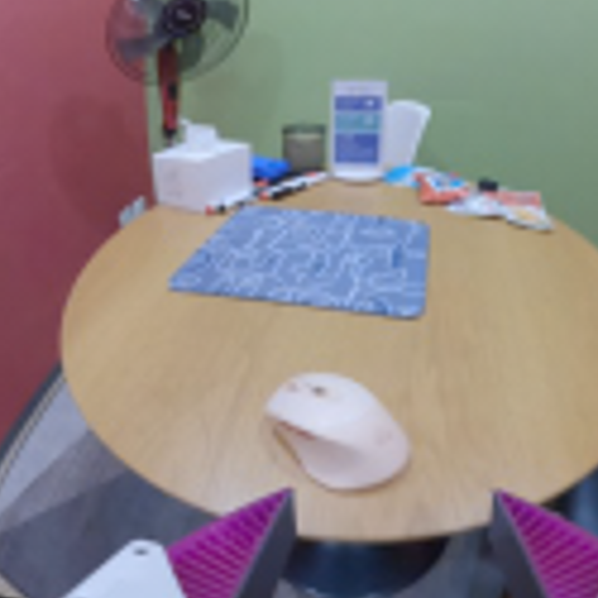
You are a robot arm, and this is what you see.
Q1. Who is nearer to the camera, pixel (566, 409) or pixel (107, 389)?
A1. Pixel (566, 409).

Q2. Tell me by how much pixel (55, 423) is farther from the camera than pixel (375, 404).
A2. 1013 mm.

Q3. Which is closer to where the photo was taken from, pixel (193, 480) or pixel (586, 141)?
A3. Pixel (193, 480).

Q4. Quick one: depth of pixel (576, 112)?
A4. 1155 mm.

